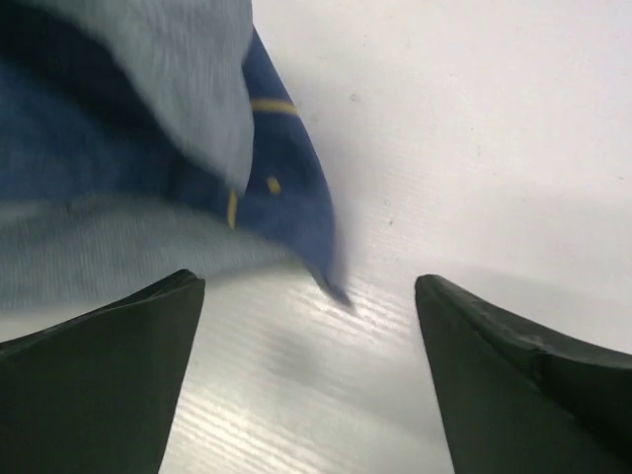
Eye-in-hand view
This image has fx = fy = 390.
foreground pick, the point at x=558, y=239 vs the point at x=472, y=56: The point at x=558, y=239.
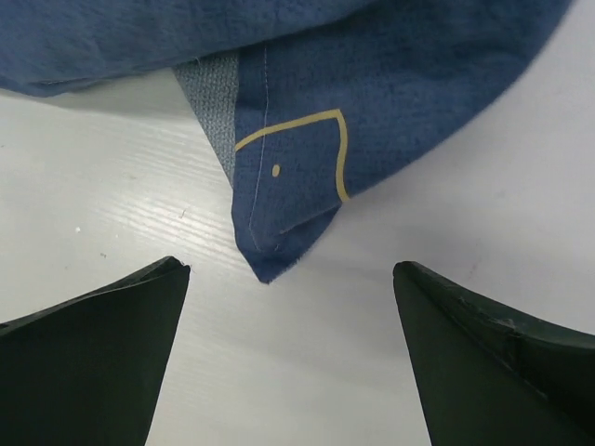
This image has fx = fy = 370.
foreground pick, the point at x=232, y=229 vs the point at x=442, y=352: The point at x=442, y=352.
